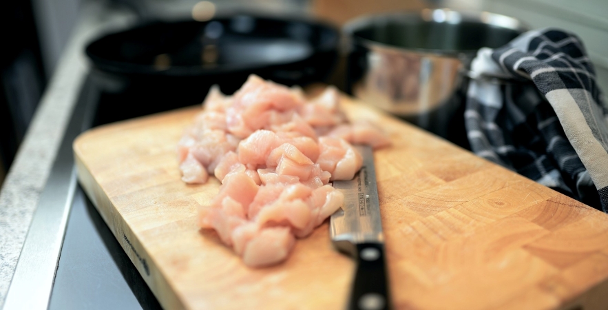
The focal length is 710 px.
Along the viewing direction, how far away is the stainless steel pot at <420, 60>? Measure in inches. 26.2 in
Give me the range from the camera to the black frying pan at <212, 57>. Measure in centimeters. 87.3 cm
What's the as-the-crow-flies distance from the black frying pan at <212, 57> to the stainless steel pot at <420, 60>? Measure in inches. 12.0 in
